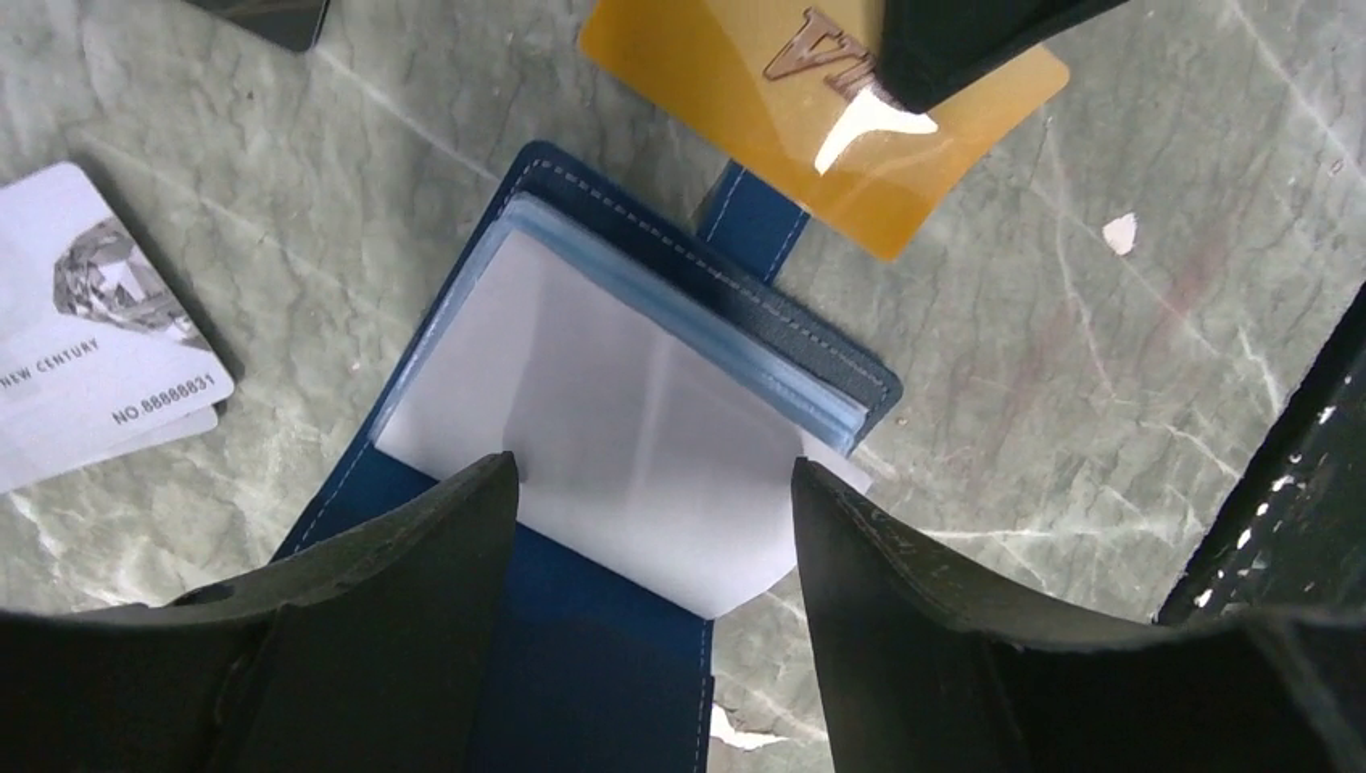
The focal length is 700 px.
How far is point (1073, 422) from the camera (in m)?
0.187
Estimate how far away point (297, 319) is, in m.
0.155
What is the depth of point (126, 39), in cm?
13.3
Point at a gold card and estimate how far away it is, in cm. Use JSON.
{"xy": [725, 97], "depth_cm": 14.5}
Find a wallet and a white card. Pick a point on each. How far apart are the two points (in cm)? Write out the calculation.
Wallet: at (588, 646), depth ≈ 15.2 cm
White card: at (91, 322), depth ≈ 14.7 cm
Difference in the image plane ≈ 12.7 cm
Depth difference = 15.2 - 14.7 = 0.5 cm
Distance = sqrt(difference in the image plane^2 + depth difference^2) = sqrt(12.7^2 + 0.5^2) = 12.7 cm
